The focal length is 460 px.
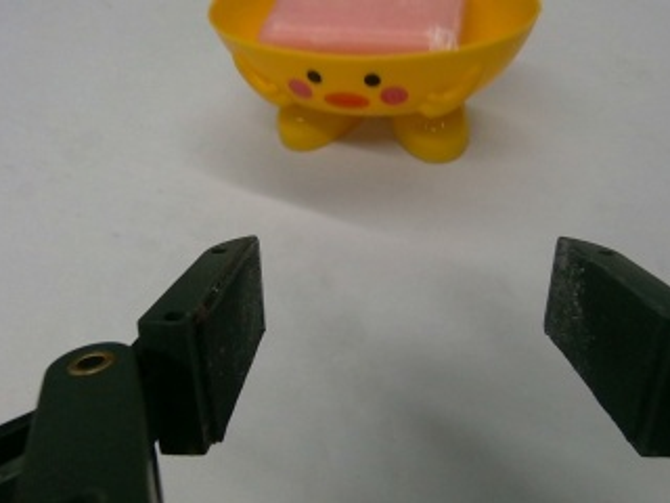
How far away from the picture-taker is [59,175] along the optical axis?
0.758 ft

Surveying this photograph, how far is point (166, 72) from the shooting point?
0.882ft

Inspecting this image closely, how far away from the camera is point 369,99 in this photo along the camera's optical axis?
6.41 inches

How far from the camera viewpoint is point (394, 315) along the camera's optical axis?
0.161m

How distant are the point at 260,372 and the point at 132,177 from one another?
122mm

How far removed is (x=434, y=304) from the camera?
161 mm

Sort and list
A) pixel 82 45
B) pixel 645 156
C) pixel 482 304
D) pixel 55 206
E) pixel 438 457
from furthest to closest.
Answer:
pixel 82 45 → pixel 55 206 → pixel 645 156 → pixel 482 304 → pixel 438 457

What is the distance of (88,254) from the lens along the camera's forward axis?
0.199m

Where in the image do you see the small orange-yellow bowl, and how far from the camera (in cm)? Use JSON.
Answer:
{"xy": [375, 63], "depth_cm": 14.9}

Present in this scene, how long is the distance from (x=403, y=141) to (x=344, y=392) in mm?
111

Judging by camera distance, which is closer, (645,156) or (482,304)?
(482,304)

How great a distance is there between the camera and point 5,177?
0.774 feet

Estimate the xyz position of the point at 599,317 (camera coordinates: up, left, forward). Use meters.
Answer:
(-0.012, -0.050, 0.082)

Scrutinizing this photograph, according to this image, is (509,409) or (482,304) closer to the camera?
(509,409)

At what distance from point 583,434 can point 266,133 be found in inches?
7.20

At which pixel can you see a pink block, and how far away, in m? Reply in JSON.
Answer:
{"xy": [361, 24], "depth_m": 0.167}

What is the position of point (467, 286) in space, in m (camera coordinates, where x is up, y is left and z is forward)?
(-0.013, -0.049, 0.163)

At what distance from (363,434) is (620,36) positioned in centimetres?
24.2

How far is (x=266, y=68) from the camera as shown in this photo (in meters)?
0.169
